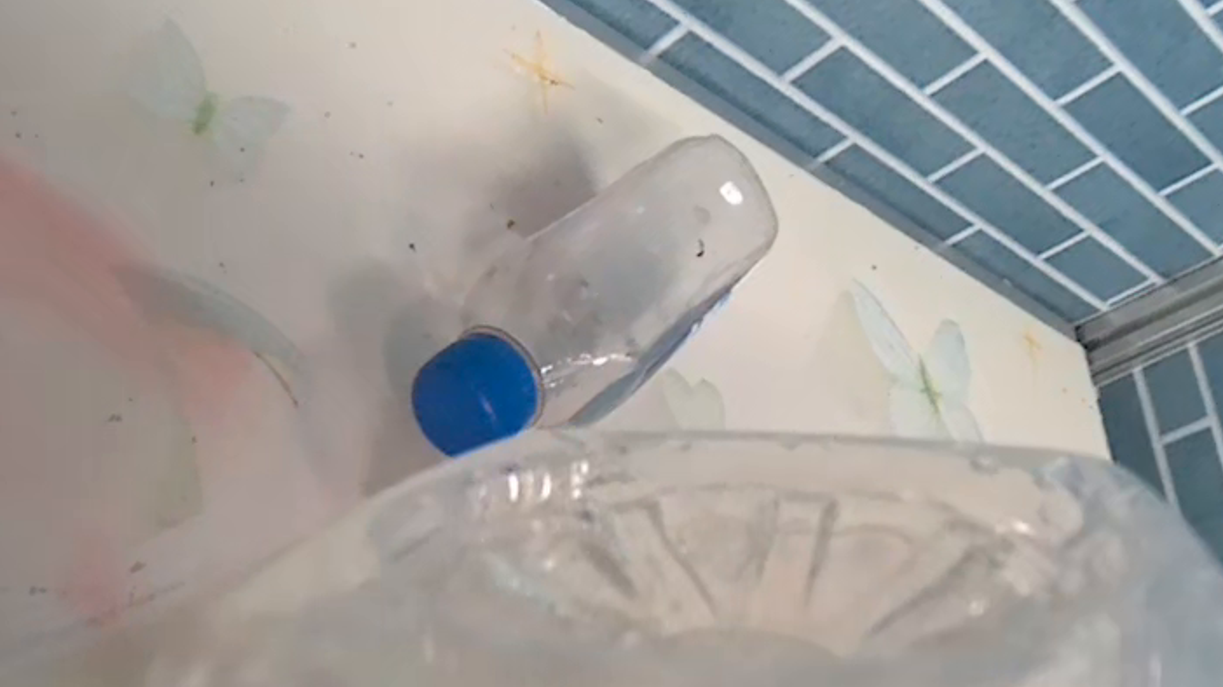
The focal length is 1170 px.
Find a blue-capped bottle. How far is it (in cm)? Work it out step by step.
Position in the image: (590, 304)
Endpoints: (529, 236), (653, 371)
Size in pixels = √((653 - 529)² + (371 - 236)²) = 183 px
True size ≈ 5.3 cm
Distance from the camera = focal length × true size / size in pixels = 1170 × 5.3 / 183 = 33.9 cm
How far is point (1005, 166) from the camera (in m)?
0.671
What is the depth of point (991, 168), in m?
0.669
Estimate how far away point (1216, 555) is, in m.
0.768
